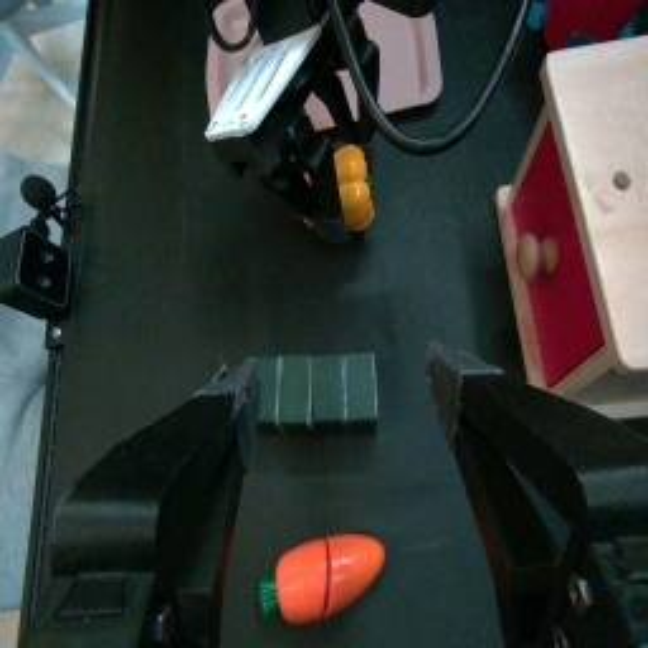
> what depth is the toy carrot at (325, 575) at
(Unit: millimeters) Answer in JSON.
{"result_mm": 241}
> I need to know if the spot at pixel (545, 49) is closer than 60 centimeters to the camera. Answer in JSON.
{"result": true}
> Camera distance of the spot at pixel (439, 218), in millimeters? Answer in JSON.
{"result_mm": 339}
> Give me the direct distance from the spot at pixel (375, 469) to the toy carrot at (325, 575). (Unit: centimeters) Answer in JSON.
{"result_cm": 6.7}
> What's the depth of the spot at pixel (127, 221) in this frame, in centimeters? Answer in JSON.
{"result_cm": 37.5}
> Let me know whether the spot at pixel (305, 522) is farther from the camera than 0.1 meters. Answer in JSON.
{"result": true}
